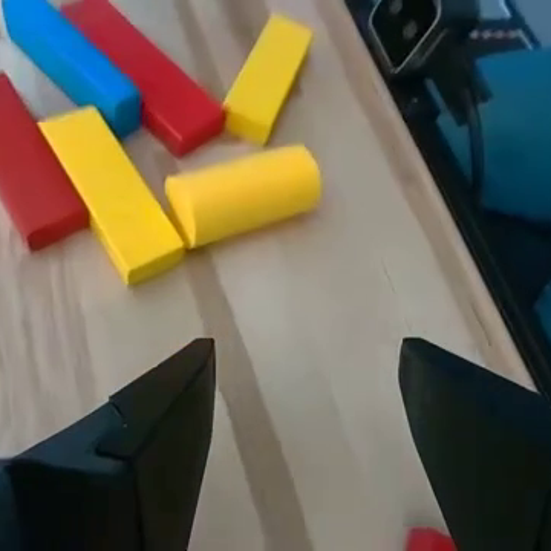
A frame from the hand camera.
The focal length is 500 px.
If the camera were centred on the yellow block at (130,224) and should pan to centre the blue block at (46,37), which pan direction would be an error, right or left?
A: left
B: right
B
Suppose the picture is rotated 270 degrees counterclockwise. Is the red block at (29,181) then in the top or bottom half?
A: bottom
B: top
B
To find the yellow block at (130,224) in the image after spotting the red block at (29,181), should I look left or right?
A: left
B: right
B
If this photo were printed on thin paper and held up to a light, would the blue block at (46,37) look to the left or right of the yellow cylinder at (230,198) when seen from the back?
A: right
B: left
A
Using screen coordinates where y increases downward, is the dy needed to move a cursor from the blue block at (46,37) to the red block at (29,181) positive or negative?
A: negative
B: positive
B
